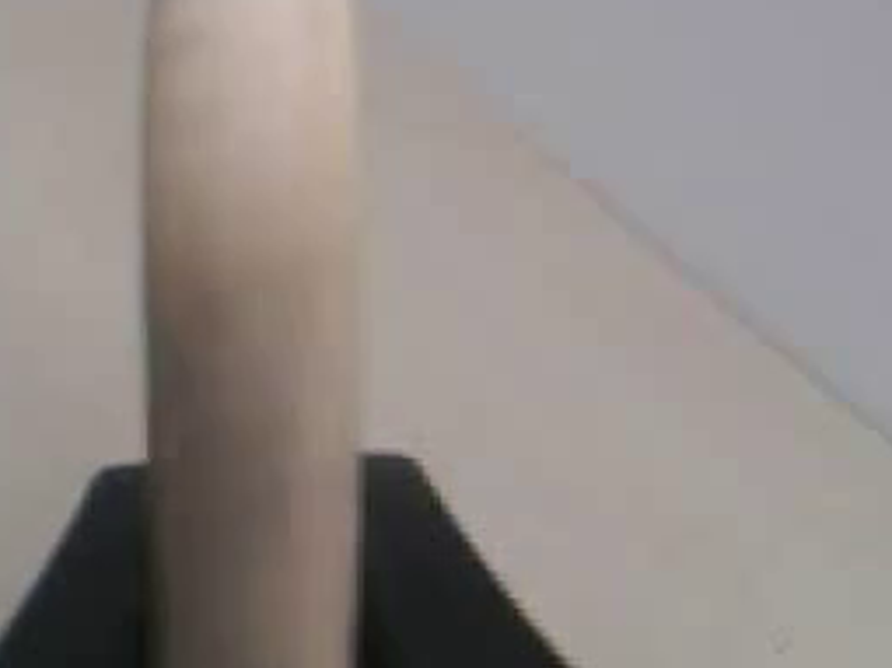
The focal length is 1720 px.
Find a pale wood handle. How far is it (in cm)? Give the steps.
Pixel: (253, 75)
Edges: (152, 477), (355, 477)
Apparent size = 355 - 152 = 203 px
True size ≈ 1.0 cm
Depth = focal length · true size / apparent size = 1720 · 1.0 / 203 = 8.5 cm
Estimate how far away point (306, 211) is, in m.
0.083
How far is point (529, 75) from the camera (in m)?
0.613
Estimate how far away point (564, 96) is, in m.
0.590
